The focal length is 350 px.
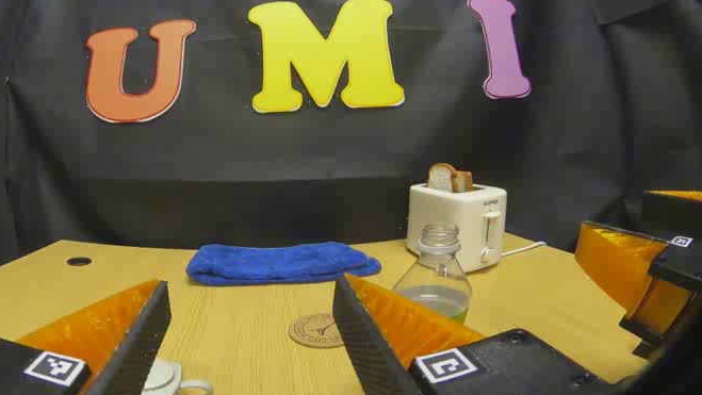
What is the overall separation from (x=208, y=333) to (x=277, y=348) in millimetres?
94

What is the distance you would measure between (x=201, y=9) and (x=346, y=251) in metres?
0.71

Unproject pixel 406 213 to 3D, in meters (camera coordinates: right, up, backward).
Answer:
(0.125, -0.043, -0.760)

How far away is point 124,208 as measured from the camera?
0.66 metres

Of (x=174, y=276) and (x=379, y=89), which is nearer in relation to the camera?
(x=174, y=276)

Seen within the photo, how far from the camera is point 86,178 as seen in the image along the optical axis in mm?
633

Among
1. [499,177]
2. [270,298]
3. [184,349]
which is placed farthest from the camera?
[499,177]

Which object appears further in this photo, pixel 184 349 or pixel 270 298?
pixel 270 298

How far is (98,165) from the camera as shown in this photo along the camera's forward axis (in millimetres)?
635

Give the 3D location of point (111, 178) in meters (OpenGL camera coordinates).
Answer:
(-0.547, 0.032, -0.645)

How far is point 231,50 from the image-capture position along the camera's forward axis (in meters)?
0.65

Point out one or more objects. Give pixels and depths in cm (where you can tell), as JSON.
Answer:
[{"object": "small white teapot", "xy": [172, 391], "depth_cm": 19.6}, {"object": "round coaster", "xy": [317, 330], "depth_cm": 40.6}, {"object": "uncapped clear water bottle", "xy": [438, 277]}, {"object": "white toaster", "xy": [459, 215], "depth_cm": 53.0}, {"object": "folded blue towel", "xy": [282, 262], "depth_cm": 59.8}]

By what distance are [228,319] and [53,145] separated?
67.7cm

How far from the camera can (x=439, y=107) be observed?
0.71m

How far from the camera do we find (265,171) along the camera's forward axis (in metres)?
0.70

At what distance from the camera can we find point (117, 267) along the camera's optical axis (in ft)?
1.77

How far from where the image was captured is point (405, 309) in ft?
0.43

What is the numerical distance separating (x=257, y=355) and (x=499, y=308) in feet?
1.05
